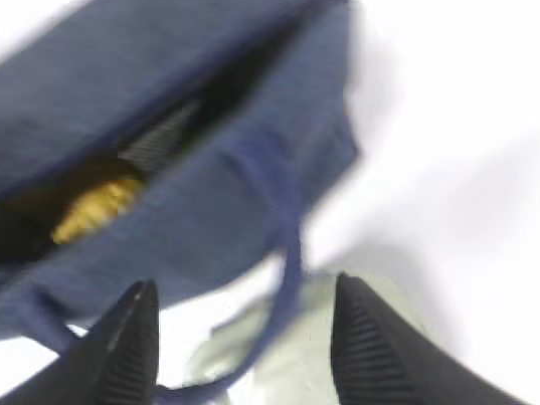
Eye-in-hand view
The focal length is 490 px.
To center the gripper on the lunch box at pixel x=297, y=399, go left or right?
Right.
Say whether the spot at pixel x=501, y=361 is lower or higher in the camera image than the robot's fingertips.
Lower.
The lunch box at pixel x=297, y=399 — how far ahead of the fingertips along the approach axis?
0.111 m.
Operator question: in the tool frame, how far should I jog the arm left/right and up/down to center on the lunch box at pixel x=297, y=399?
0.032 m right and 0.141 m down.
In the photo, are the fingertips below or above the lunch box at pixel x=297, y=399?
Above.
